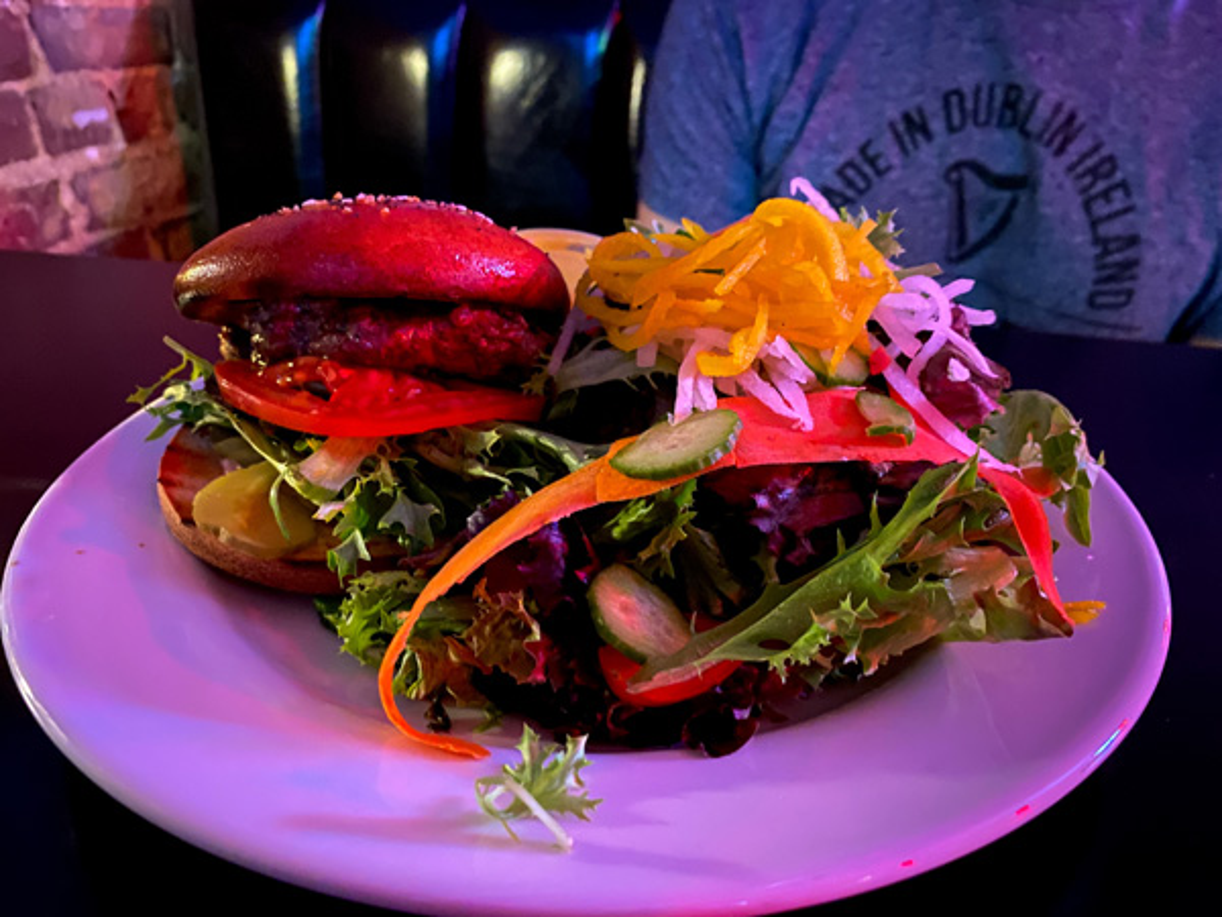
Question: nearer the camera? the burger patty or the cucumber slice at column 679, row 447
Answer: the cucumber slice

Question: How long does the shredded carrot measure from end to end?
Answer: 3.2 inches

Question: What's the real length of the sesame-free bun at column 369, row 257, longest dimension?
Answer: 3.8 inches

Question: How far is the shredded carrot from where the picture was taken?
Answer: 14.0 inches

